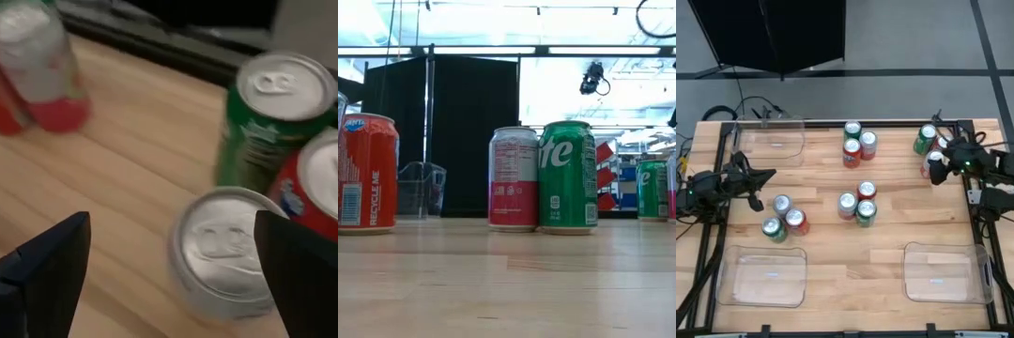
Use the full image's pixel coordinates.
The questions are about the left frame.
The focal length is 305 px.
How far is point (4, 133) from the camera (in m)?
0.339
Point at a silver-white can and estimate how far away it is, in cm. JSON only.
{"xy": [223, 249], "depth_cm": 14.5}
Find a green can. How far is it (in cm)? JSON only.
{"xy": [268, 122], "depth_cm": 17.5}
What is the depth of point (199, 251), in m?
0.147
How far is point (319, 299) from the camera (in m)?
0.070
